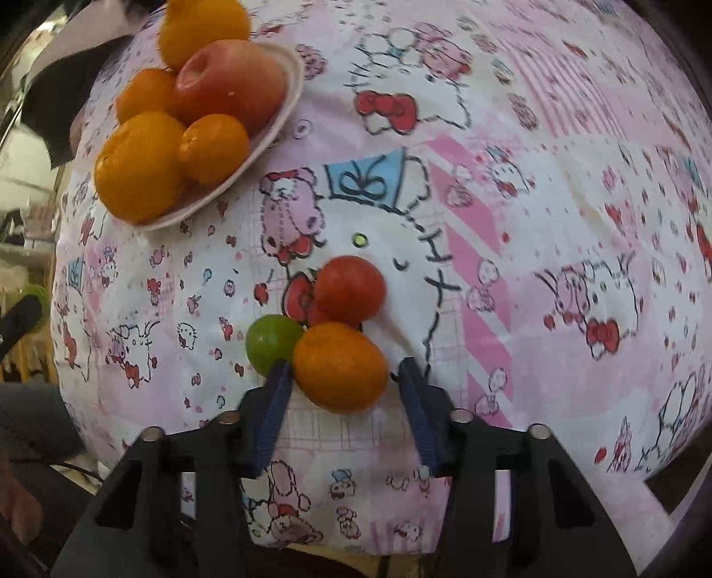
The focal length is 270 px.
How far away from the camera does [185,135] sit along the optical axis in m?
0.12

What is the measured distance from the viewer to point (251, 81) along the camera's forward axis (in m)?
0.13

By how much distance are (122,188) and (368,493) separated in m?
0.23

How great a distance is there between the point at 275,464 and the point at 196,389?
0.07 meters

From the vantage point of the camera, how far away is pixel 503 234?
4.88 inches

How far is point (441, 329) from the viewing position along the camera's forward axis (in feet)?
0.43

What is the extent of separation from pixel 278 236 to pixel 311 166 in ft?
0.16

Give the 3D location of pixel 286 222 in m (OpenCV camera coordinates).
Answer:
(-0.035, -0.043, 0.158)

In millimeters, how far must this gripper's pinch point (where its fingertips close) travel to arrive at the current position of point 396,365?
26

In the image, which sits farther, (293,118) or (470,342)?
(293,118)

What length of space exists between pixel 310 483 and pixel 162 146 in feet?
0.72

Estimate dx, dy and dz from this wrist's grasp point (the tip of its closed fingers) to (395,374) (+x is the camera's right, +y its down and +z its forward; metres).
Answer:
(0.025, 0.004, 0.006)

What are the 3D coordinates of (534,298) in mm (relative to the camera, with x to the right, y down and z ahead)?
(98, 1, 117)

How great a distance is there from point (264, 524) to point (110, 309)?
0.724 feet

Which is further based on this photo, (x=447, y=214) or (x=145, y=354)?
(x=145, y=354)

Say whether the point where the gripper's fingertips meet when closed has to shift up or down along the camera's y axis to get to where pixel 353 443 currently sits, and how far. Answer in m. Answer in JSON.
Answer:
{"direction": "down", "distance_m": 0.042}

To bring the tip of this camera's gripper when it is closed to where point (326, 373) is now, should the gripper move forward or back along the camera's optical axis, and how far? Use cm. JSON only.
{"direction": "back", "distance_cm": 2.3}

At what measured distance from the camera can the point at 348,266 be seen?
4.93 inches

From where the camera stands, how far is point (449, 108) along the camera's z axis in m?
0.14

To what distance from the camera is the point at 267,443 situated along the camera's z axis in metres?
0.08

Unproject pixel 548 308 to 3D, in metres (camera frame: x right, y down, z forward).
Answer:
(0.106, 0.007, 0.114)

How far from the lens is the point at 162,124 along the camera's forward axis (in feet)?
0.40

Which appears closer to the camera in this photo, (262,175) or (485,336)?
(485,336)

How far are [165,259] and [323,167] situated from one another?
0.440 feet

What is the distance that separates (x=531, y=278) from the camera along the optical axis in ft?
0.39
